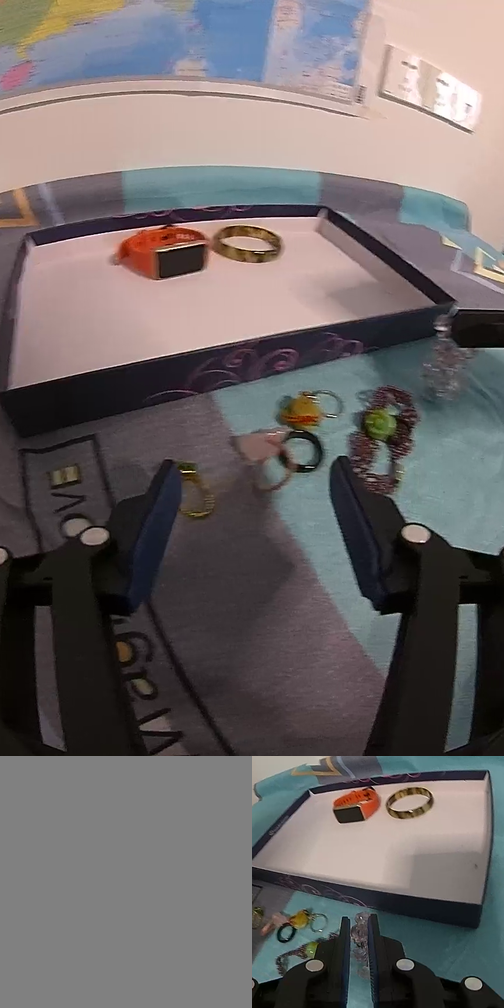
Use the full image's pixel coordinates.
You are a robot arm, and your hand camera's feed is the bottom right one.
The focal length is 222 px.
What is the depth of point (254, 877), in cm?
29.2
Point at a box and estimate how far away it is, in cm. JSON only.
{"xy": [370, 898], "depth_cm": 17.3}
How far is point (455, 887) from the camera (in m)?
0.169
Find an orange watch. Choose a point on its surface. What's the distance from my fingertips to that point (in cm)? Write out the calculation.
Where the fingertips would meet: at (358, 929), depth ~ 12.9 cm
Orange watch: at (356, 805), depth ~ 27.1 cm
Forward = object depth - fingertip depth = 27.1 - 12.9 = 14.2 cm
Right of the fingertips ~ -0.1 cm
Down from the fingertips ~ -11.6 cm
Straight-line distance = sqrt(forward**2 + right**2 + down**2) = sqrt(14.2**2 + (-0.1)**2 + (-11.6)**2) = 18.3 cm
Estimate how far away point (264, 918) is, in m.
0.236
